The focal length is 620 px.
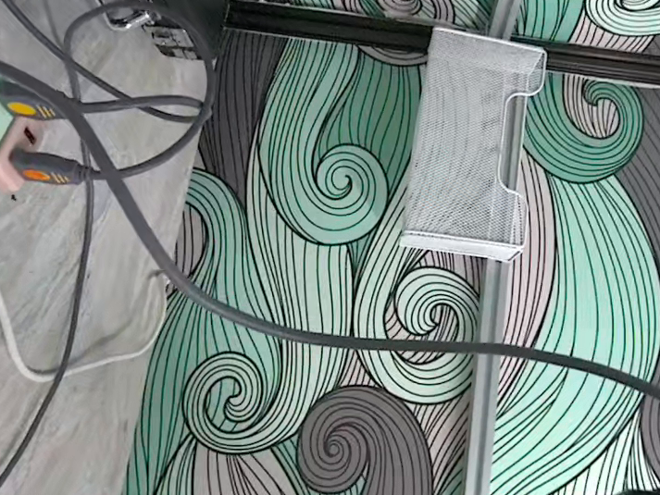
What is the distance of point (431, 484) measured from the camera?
2.533ft

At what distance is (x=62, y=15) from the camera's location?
0.501 meters

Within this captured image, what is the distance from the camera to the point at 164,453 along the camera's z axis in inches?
31.85

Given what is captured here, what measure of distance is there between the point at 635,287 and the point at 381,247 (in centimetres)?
34.6

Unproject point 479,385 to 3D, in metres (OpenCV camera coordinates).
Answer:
(0.190, 0.160, 0.767)

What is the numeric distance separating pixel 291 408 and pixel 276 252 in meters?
0.190

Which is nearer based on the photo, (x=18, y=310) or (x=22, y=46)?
(x=22, y=46)

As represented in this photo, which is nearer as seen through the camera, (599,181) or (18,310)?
(18,310)

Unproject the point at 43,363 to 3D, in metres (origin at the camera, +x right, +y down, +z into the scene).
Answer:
(-0.227, 0.086, 0.544)

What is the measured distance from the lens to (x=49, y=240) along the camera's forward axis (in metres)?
0.531

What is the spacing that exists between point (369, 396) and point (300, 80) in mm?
425

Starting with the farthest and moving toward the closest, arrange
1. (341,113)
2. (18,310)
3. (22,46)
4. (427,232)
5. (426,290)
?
(341,113) > (426,290) > (427,232) > (18,310) > (22,46)

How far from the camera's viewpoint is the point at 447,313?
814mm

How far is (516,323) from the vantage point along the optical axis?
80.1cm

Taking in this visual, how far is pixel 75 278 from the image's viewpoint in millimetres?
574

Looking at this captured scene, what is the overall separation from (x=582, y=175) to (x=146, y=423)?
650mm

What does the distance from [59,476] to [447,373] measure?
440 mm

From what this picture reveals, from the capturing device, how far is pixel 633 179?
829 mm

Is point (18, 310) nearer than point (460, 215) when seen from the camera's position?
Yes

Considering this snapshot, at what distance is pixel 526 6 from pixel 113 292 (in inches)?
23.87

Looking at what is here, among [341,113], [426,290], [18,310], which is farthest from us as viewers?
[341,113]

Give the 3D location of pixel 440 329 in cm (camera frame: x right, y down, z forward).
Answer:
(14.9, 10.1, 81.1)

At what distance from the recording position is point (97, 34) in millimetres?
556
